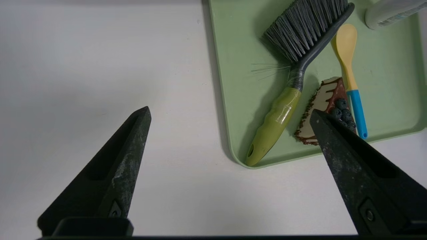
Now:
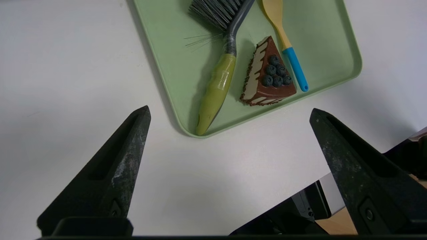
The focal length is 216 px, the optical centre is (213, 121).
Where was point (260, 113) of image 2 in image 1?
[312, 153]
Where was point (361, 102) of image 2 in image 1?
[421, 160]
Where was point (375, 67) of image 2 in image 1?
out of view
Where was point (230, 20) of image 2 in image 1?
[303, 55]
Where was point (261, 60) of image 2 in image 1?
[327, 100]
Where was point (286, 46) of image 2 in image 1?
[351, 87]
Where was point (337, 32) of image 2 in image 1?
[408, 80]
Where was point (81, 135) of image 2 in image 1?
hidden
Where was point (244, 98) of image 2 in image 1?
[300, 135]
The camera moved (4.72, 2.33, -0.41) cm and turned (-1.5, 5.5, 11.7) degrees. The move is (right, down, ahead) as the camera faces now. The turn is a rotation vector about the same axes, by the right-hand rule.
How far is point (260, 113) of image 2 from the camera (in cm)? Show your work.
Match in image 1: (312, 153)
Lens distortion: small
Without the rotation = (312, 153) rotated by (1.5, -5.5, -11.7) degrees = (291, 128)
Shift in x = 291 − 260 = 31 px
Pixels from centre = 291 − 213 = 78 px
Depth = (focal length × move right − pixels from centre × move ahead) ÷ shift = (216 × 4.72 − 78 × (-0.41)) ÷ 31 = (1019.52 − (-31.98)) ÷ 31 = 1051.5 ÷ 31 = 33.9 cm
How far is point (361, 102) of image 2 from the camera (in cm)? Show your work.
Match in image 1: (421, 160)
Lens distortion: small
Without the rotation = (421, 160) rotated by (1.5, -5.5, -11.7) degrees = (387, 114)
Shift in x = 387 − 361 = 26 px
Pixels from centre = 387 − 213 = 174 px
Depth = (focal length × move right − pixels from centre × move ahead) ÷ shift = (216 × 4.72 − 174 × (-0.41)) ÷ 26 = (1019.52 − (-71.34)) ÷ 26 = 1090.86 ÷ 26 = 42.0 cm
